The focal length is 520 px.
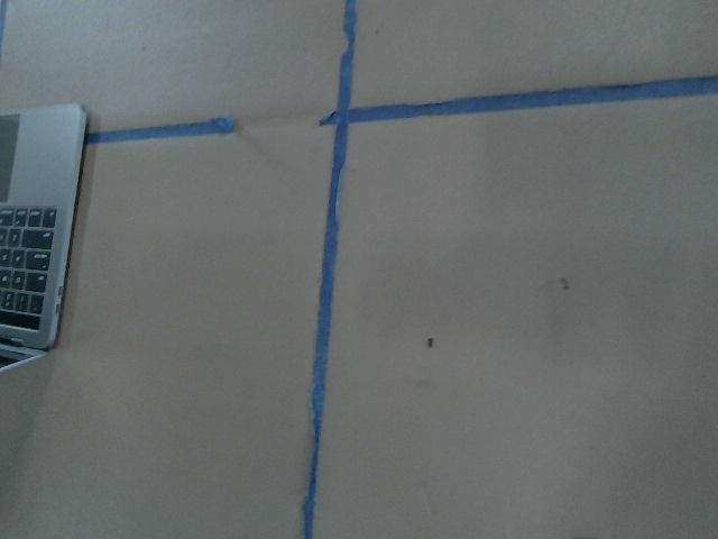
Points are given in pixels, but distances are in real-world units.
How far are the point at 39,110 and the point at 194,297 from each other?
0.818 feet

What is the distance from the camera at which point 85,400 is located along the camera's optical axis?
41.5 centimetres

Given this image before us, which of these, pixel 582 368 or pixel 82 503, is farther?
pixel 82 503

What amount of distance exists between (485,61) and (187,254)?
0.811ft

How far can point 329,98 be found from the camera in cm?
35.7

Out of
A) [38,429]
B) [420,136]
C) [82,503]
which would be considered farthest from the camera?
[38,429]

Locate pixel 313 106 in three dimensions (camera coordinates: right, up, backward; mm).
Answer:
(-33, 113, -361)

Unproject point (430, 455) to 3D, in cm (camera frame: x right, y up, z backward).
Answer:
(4.1, -10.9, -30.1)

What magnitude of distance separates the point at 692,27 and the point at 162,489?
44.1 cm

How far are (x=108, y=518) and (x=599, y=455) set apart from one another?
350 mm

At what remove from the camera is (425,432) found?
304mm

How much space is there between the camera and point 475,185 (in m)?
0.31

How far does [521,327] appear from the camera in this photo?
0.951 ft

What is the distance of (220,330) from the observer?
14.57 inches

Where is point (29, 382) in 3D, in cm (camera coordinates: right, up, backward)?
(-28.3, -9.8, -44.3)

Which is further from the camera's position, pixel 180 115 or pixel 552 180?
pixel 180 115

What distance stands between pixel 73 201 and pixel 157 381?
0.574ft

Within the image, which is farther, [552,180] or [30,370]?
[30,370]

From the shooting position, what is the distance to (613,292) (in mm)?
274

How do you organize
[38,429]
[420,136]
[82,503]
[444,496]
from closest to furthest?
[444,496] < [420,136] < [82,503] < [38,429]

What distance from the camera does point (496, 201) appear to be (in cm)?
30.3

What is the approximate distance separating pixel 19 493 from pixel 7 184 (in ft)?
0.89

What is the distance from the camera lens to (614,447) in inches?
10.45
